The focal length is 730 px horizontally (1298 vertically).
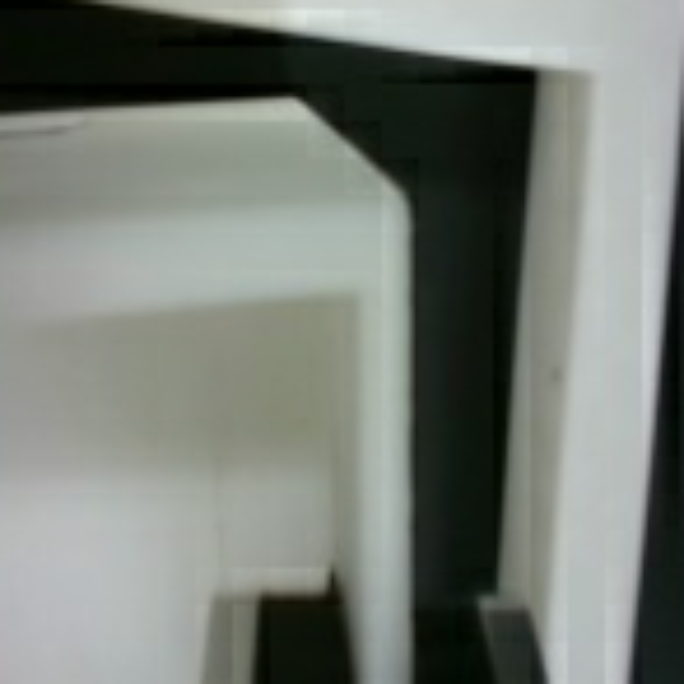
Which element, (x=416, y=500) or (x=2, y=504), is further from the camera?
(x=416, y=500)

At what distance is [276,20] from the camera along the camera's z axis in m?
0.145

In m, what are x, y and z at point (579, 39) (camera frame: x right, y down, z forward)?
(0.050, -0.036, 0.154)

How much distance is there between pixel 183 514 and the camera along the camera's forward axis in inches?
5.73

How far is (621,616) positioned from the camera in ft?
0.570

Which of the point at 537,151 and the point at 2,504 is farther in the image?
the point at 537,151

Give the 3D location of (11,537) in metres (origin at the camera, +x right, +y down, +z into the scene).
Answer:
(-0.064, 0.021, 0.142)

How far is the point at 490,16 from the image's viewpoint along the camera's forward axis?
15.1 centimetres

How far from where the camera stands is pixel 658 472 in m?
0.202

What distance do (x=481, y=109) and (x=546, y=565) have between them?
0.063 m

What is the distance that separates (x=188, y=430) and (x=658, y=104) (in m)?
0.106

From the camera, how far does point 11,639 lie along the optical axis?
5.69 inches

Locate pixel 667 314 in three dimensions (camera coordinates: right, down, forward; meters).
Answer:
(0.085, -0.004, 0.197)

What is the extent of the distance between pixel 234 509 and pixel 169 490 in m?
0.013

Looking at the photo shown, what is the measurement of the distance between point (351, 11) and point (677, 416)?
0.372ft

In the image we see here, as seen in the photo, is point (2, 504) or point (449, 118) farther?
point (449, 118)

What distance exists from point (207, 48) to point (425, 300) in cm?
6.5

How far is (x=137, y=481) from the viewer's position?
0.471ft

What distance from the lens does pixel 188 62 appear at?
17.3cm

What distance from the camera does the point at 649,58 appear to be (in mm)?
157
